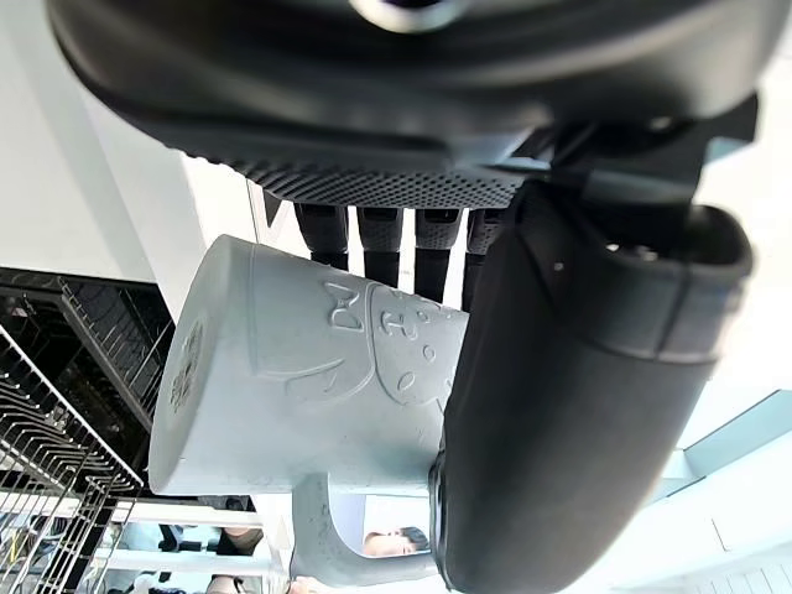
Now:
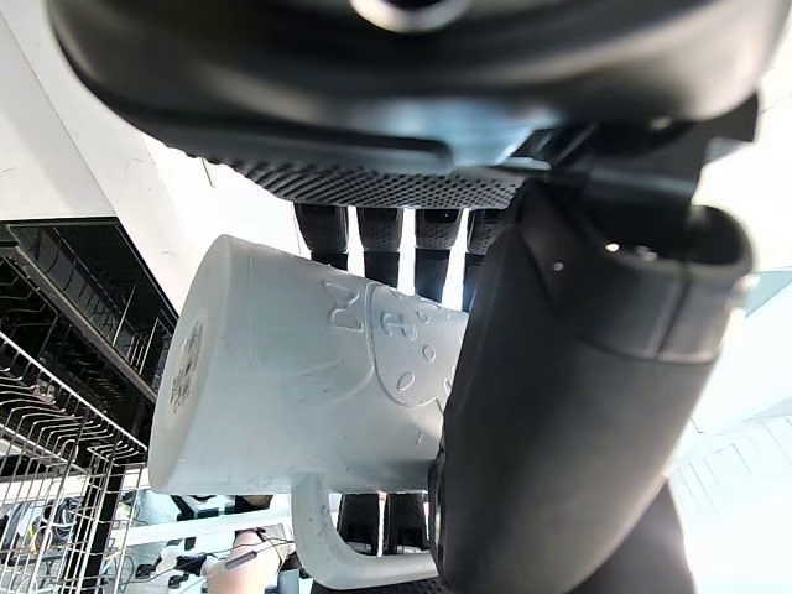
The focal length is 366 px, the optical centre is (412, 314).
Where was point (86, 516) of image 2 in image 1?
[66, 549]
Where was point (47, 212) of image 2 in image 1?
[99, 271]
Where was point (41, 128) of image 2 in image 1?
[109, 203]
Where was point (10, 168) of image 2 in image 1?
[71, 231]
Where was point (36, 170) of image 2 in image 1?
[96, 236]
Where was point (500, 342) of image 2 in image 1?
on the gripper
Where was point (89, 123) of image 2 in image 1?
[155, 214]
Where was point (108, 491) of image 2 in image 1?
[95, 524]
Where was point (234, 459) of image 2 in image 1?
moved
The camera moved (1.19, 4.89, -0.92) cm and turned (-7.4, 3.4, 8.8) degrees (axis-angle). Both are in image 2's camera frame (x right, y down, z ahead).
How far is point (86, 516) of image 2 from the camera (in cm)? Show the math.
Same point in image 1: (66, 549)
Lens distortion: too large to triangulate
Depth by eye: about 59.2 cm
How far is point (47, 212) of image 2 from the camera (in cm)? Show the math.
Same point in image 1: (99, 271)
Lens distortion: small
Without the rotation = (99, 271) rotated by (7.4, -3.4, -8.8) degrees = (47, 273)
Shift in y = 273 - 212 = 61 px
Pixels from centre = 273 - 314 = -41 px
Depth = (focal length * move down - pixels from centre * move ahead) / shift = (366 * 4.89 - (-41) * (-0.92)) / 61 = (1789.74 - 37.72) / 61 = 1752.02 / 61 = 28.7 cm
